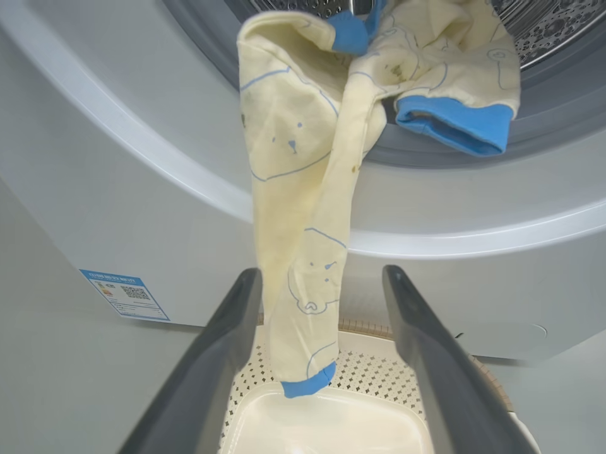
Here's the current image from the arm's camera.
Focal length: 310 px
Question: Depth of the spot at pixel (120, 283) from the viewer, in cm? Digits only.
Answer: 33.7

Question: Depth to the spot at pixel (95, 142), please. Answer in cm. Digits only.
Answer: 19.0

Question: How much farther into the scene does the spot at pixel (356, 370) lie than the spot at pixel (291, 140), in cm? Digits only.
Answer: 13.9

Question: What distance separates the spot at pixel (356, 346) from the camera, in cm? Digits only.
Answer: 29.6

